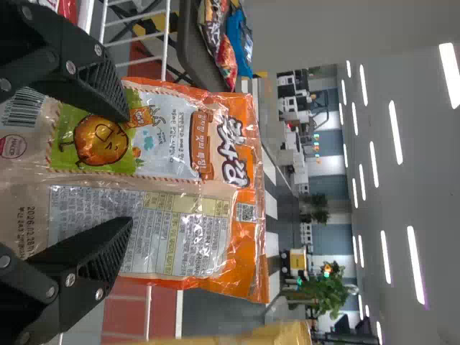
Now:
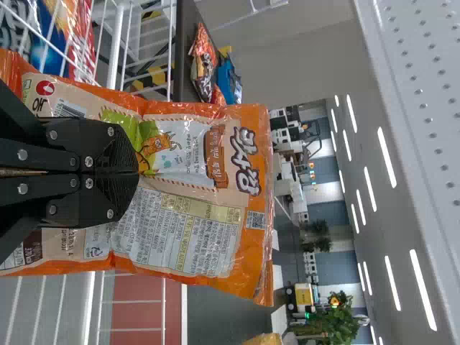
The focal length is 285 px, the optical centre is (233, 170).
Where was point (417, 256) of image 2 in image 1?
[414, 233]
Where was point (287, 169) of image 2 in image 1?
[291, 139]
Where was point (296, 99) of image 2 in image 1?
[308, 62]
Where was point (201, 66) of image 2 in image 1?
[210, 9]
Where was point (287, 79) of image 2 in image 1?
[302, 38]
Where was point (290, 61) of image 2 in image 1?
[307, 16]
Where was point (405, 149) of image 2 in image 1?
out of view
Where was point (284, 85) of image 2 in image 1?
[298, 44]
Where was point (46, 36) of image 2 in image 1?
out of view
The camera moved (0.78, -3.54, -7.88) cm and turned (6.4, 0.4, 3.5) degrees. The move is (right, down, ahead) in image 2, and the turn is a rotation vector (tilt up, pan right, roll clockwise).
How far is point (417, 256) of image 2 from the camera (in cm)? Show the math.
In image 1: (414, 233)
Lens distortion: small
Without the rotation = (414, 233) rotated by (-6.4, -0.4, -3.5) degrees = (421, 255)
Shift in x = 421 - 417 = 4 px, too small to triangulate
Depth by eye ~ 403.3 cm
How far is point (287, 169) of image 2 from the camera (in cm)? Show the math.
In image 1: (291, 139)
Lens distortion: small
Without the rotation = (291, 139) rotated by (-6.4, -0.4, -3.5) degrees = (288, 168)
Shift in x = 288 - 287 = 1 px, too small to triangulate
Depth by eye ~ 713.0 cm
